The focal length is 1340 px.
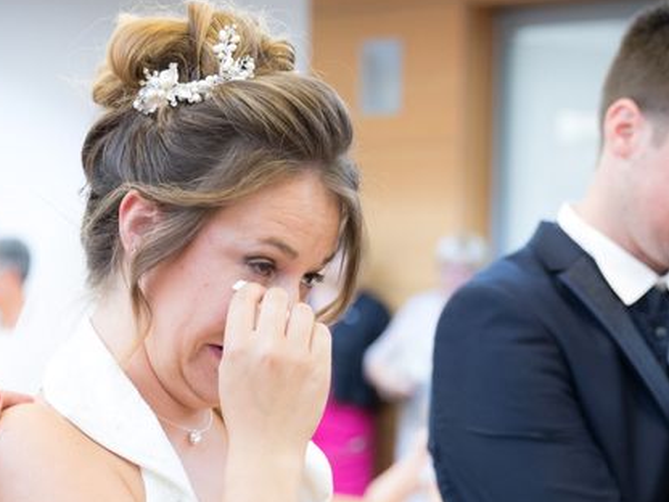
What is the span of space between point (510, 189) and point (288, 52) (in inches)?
252

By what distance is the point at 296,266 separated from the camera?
1.53m

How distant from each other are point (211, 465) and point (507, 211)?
651 cm

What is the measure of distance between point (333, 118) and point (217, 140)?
0.16m

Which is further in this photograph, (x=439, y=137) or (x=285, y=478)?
(x=439, y=137)

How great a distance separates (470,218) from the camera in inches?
314

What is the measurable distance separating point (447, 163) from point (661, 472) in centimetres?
614

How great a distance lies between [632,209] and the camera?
2079 mm

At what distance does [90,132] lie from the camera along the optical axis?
1.68 metres

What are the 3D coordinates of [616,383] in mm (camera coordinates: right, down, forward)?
(401, 188, 1891)

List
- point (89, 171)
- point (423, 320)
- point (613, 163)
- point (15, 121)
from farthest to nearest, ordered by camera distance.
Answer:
1. point (15, 121)
2. point (423, 320)
3. point (613, 163)
4. point (89, 171)

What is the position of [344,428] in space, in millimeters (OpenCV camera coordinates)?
(57, 973, 7347)

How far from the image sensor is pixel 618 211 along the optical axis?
2.09m

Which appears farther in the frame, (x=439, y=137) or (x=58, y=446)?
(x=439, y=137)

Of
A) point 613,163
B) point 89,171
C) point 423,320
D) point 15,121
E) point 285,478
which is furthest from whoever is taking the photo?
point 15,121

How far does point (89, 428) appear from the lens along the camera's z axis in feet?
4.83

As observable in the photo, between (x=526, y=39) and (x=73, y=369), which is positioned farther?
(x=526, y=39)

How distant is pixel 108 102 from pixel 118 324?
11.4 inches

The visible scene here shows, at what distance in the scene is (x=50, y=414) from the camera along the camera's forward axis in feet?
4.81

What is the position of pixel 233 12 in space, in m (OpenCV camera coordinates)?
(-0.13, -0.31, 1.78)

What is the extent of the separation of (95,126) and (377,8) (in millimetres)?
6812

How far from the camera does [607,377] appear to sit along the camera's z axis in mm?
1891

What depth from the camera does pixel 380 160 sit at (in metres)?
8.28
